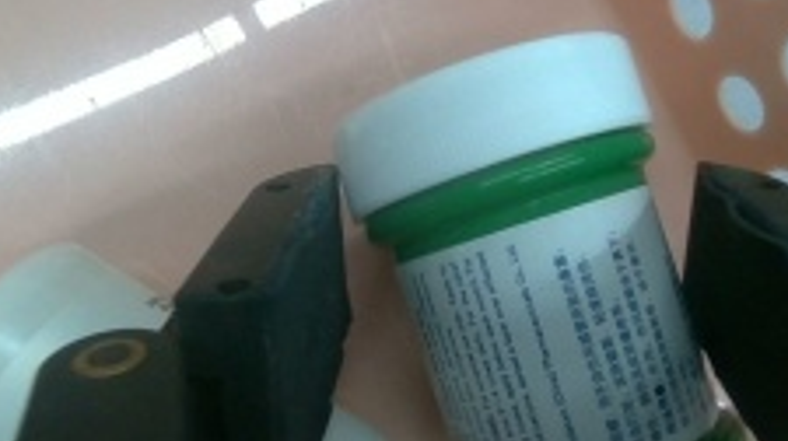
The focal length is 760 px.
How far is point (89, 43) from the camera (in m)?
0.111
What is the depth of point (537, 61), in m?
0.088
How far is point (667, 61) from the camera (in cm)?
11.8
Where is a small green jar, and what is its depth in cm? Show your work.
Position in the image: (495, 155)
Edge pixels: (424, 335), (666, 255)
Span in pixels = sqrt((666 - 424)^2 + (335 - 255)^2) = 255 px
Real span: about 3.2 cm
Depth = focal length * real span / span in pixels = 760 * 3.2 / 255 = 9.5 cm
